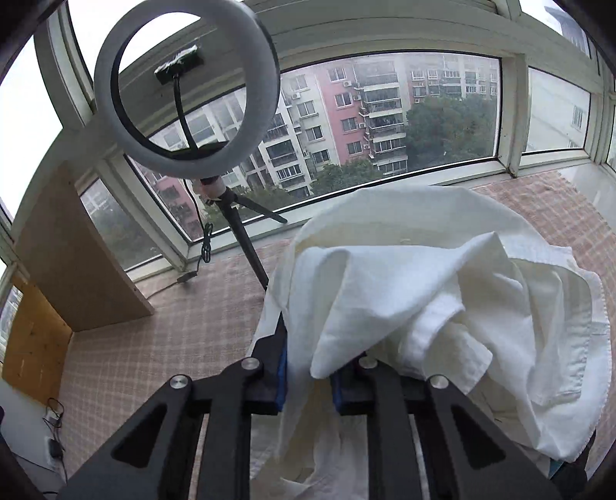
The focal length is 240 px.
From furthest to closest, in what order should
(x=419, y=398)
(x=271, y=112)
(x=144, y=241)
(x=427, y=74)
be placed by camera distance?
(x=144, y=241)
(x=427, y=74)
(x=271, y=112)
(x=419, y=398)

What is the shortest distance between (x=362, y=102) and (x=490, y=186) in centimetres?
35.5

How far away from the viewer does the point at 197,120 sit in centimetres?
33.7

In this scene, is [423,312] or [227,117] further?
[227,117]

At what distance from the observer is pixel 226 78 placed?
249 mm

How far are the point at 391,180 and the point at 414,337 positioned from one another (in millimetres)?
497

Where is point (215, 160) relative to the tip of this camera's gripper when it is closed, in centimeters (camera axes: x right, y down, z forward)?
(-10.9, -14.7, 11.7)

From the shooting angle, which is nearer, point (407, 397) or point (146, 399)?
point (407, 397)

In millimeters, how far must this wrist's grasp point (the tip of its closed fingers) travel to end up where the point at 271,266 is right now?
324

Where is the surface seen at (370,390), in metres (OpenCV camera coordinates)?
(0.021, 0.045, 0.067)

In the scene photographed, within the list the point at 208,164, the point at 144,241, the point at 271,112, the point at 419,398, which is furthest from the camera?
the point at 144,241

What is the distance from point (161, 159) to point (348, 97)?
33.5 cm

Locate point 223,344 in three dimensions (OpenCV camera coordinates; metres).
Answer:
(-0.141, 0.148, 0.358)

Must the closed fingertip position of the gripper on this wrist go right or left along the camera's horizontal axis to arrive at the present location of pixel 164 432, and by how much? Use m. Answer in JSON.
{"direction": "left", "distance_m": 0.040}

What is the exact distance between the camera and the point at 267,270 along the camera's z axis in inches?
17.35

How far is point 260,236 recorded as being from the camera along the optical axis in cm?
50.7

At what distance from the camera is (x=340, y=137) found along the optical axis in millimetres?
425

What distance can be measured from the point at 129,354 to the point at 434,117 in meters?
0.86

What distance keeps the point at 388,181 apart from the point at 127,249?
0.71 metres

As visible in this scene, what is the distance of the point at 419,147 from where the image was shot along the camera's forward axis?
0.45m

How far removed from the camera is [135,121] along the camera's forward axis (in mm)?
252

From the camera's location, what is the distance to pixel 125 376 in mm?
348

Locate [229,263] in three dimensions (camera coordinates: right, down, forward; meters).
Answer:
(-0.167, 0.017, 0.482)

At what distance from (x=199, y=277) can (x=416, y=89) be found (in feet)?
2.01

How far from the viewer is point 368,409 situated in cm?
6.5

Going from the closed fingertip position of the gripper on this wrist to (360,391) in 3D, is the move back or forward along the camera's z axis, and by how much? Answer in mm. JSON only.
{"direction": "back", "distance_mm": 62}
